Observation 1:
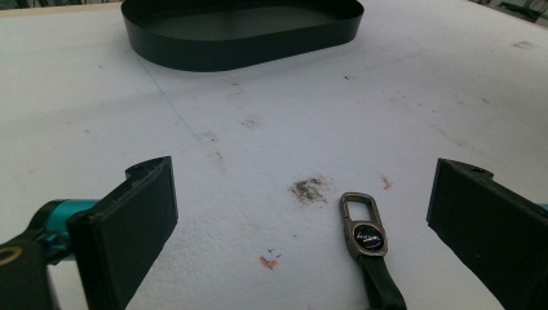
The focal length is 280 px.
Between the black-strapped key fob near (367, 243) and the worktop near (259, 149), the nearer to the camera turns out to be the black-strapped key fob.
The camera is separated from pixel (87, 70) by 24.3 cm.
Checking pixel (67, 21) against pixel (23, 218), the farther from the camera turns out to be pixel (67, 21).
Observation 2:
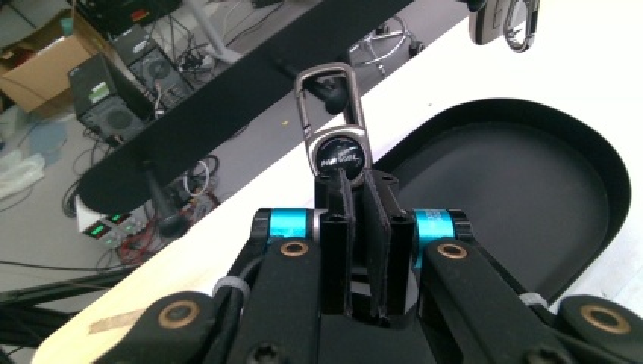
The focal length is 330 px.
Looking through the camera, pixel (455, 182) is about 28.1 cm away.
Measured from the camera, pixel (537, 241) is 23.8 cm away.
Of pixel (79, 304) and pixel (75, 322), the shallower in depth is pixel (75, 322).
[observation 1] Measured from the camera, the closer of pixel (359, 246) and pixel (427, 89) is pixel (359, 246).
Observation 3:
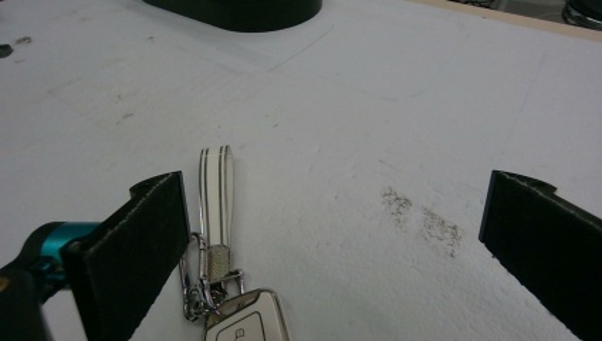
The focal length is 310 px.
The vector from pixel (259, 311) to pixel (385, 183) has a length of 10.8 cm.
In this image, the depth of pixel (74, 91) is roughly 28.5 cm.
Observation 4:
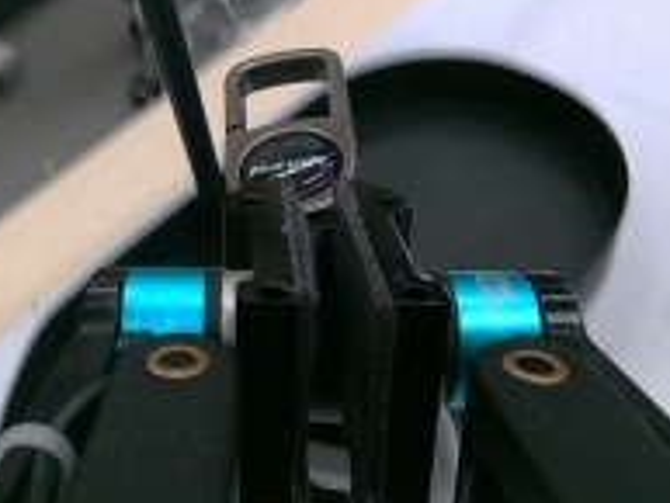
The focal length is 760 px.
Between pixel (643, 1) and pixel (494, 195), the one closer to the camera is pixel (494, 195).
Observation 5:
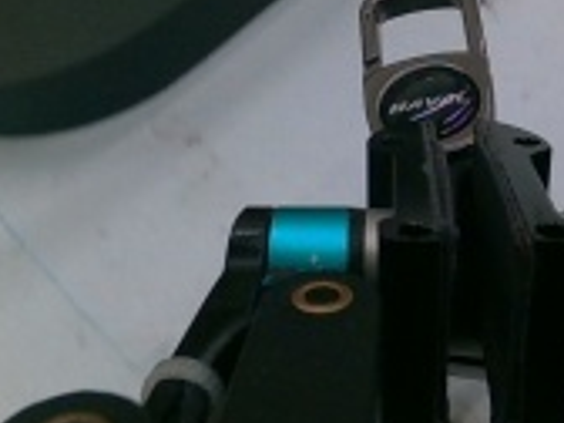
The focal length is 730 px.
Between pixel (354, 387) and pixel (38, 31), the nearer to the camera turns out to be pixel (354, 387).
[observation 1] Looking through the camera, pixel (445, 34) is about 42.2 cm away.
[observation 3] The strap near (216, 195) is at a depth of 18.6 cm.
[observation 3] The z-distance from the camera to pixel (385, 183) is 19.7 cm.
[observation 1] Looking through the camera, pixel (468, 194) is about 7.7 cm away.
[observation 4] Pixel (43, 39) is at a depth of 153.5 cm.
